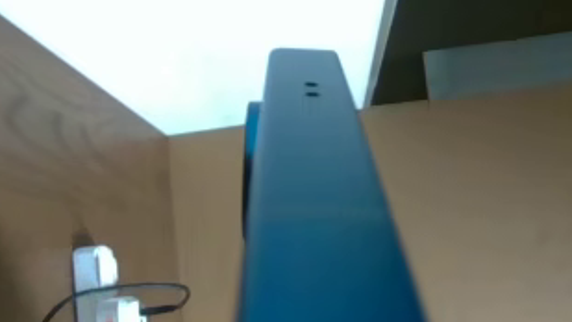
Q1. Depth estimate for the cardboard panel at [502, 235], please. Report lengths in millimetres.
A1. Approximately 970 mm

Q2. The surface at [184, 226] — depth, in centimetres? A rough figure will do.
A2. Approximately 105 cm

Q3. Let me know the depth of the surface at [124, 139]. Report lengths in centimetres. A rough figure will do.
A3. Approximately 86 cm

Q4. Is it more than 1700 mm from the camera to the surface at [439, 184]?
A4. No

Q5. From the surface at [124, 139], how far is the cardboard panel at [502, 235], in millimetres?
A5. Approximately 610 mm

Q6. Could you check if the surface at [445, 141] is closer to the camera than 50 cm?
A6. No

